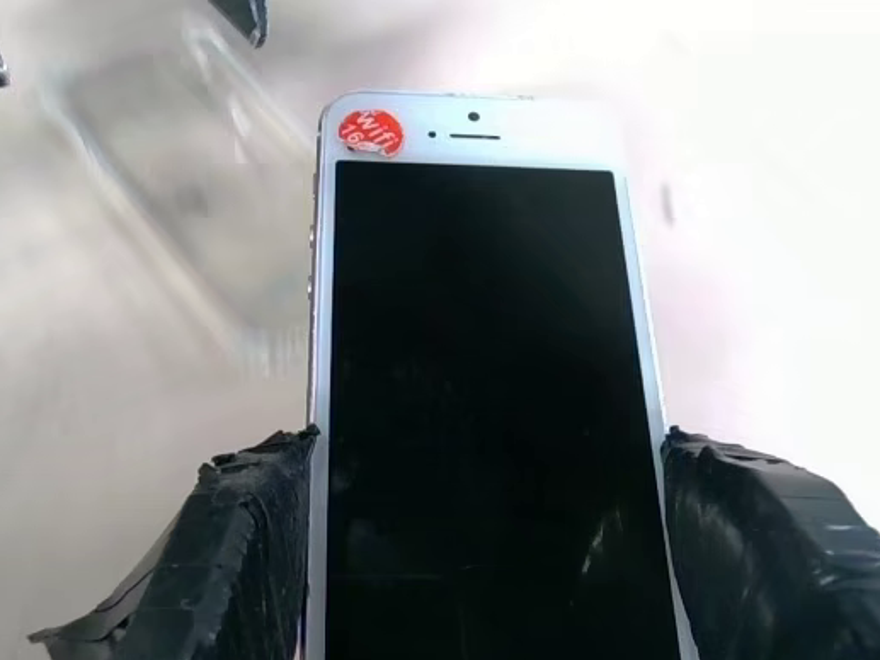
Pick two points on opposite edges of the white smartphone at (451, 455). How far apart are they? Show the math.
Physical span: about 5.1 cm
Endpoints: (315, 455), (659, 455)
Apparent span = 659 - 315 = 344 px
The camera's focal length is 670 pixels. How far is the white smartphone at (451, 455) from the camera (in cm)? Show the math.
Depth = focal length * physical span / apparent span = 670 * 5.1 / 344 = 9.9 cm
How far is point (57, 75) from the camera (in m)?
0.21
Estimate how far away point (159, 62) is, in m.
0.22
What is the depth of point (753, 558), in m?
0.07
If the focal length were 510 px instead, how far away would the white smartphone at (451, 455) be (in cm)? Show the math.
Depth = focal length * physical span / apparent span = 510 * 5.1 / 344 = 7.6 cm
